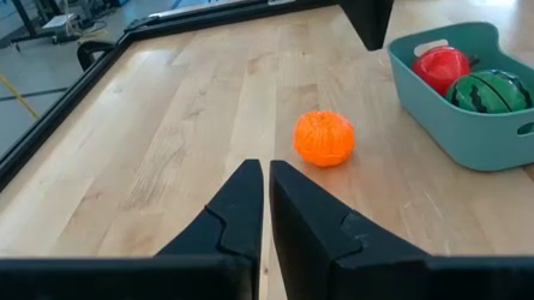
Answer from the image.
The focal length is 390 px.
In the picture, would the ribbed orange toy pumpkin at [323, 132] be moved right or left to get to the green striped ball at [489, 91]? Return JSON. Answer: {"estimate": "right"}
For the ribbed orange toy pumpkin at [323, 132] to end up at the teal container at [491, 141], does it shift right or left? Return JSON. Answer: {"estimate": "right"}
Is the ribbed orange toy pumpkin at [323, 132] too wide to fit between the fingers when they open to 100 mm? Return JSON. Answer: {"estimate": false}
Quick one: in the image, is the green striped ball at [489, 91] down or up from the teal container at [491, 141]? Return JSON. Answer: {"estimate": "up"}
